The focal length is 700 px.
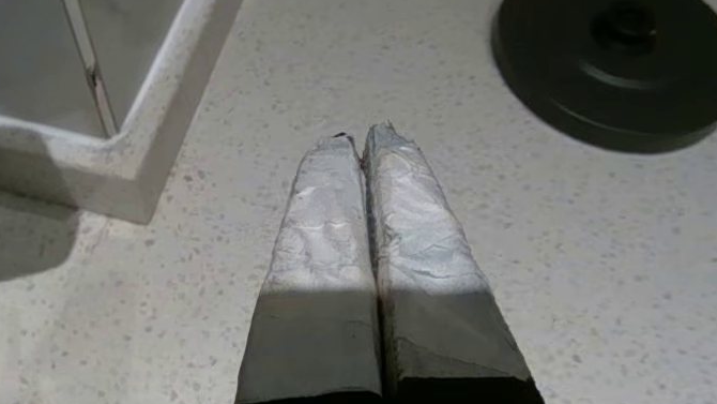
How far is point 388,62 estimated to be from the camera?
1.338ft

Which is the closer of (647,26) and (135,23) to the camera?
(135,23)

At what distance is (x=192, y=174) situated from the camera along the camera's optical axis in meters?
0.352

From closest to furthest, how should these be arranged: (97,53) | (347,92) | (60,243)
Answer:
(97,53)
(60,243)
(347,92)

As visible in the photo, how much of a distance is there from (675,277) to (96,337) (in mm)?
277

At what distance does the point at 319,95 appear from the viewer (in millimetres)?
388

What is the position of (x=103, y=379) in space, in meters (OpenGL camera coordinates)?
(-0.110, -0.077, -0.291)

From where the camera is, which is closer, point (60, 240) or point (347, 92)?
point (60, 240)

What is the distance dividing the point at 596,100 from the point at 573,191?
0.177 ft

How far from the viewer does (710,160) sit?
15.57 inches

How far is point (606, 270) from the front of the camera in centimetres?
35.2

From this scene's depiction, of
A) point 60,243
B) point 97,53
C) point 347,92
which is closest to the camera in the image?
point 97,53

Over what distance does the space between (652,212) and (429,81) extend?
5.39 inches

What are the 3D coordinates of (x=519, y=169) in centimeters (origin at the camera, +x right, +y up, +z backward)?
(8.4, 1.7, -37.7)

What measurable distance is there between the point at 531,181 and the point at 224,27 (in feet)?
0.626

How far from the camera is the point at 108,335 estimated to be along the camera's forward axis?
302mm

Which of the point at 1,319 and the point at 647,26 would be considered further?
the point at 647,26

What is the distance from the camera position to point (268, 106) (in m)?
0.381

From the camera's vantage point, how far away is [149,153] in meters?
0.314

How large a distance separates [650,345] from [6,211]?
31.3 centimetres

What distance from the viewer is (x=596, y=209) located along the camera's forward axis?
1.213 feet

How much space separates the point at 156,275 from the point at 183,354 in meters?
0.041

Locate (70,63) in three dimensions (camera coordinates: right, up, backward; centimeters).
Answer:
(-11.4, 5.5, -26.4)
